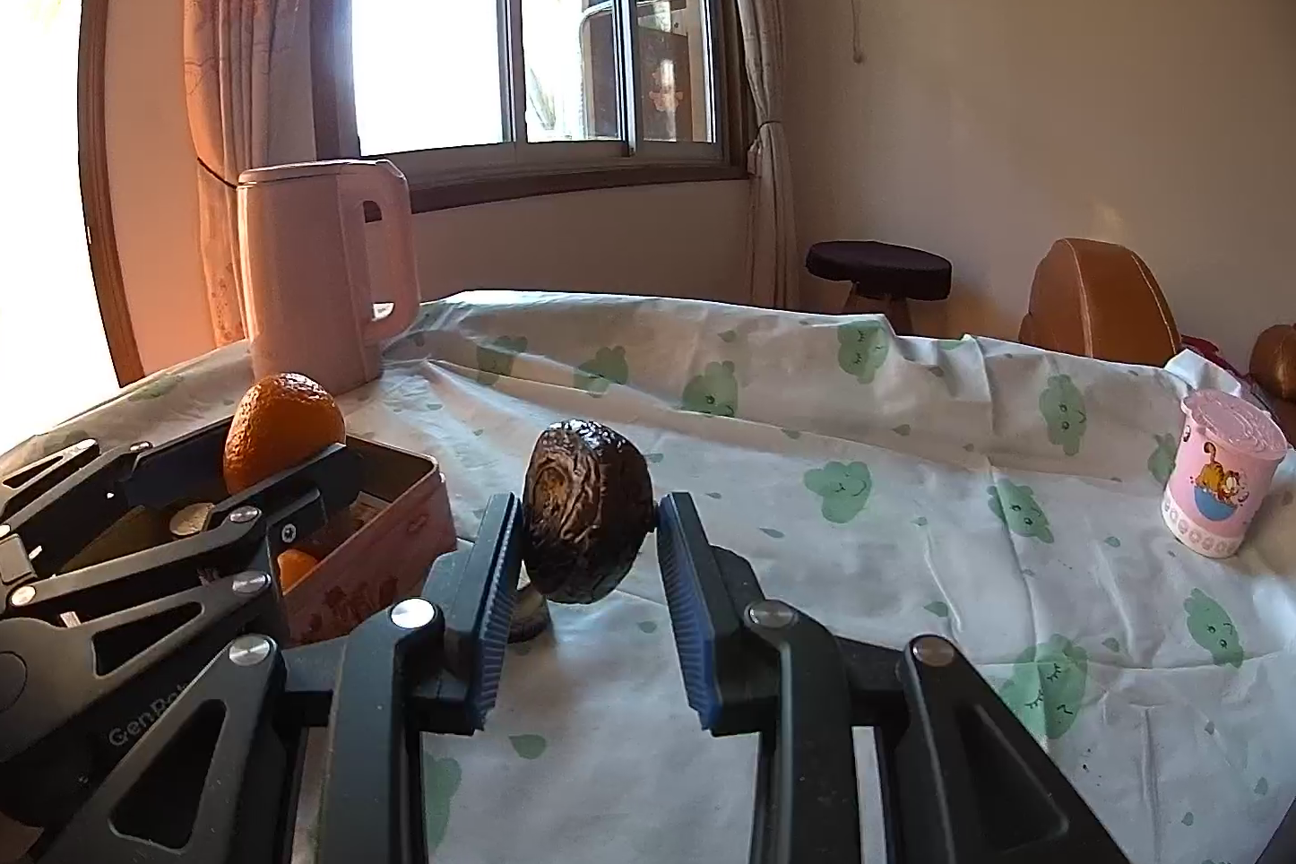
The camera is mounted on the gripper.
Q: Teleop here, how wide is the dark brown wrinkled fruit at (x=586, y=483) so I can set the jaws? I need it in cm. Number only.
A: 2.7
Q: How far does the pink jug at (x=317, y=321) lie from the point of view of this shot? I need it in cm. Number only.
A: 45.8
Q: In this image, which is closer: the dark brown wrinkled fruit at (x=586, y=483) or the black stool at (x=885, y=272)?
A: dark brown wrinkled fruit
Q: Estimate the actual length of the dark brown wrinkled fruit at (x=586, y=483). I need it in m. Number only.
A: 0.040
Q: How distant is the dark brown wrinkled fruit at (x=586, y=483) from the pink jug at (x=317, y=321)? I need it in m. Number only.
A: 0.430
